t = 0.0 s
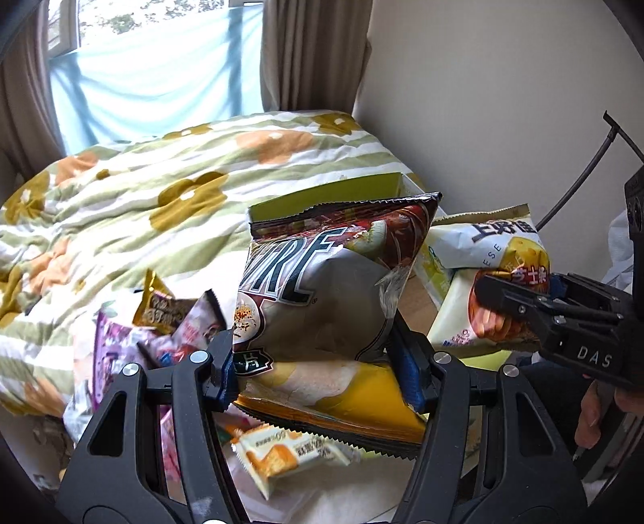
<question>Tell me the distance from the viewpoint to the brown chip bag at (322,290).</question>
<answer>8.6cm</answer>
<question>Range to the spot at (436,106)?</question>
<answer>73.1cm</answer>
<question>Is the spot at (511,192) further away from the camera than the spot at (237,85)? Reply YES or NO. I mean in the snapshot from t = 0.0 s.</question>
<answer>NO</answer>
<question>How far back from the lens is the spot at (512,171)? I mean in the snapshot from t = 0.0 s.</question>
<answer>54.1cm</answer>
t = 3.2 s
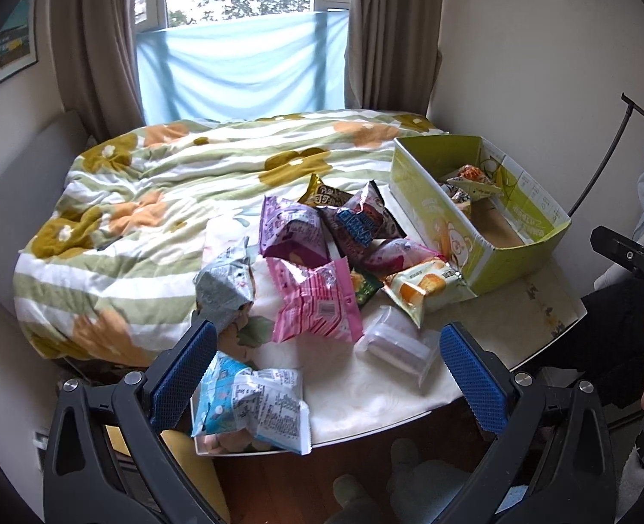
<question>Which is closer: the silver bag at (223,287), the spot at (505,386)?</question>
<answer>The spot at (505,386)</answer>
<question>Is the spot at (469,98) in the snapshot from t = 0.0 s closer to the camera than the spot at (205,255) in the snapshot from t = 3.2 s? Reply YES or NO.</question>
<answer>NO</answer>
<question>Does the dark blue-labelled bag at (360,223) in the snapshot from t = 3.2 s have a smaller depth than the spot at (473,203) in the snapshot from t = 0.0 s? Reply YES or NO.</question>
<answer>YES</answer>
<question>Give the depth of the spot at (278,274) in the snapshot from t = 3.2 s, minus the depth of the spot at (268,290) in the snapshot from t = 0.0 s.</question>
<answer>27.0cm</answer>
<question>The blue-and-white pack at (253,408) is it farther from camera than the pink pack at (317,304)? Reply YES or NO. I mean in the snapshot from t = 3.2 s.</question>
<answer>NO</answer>
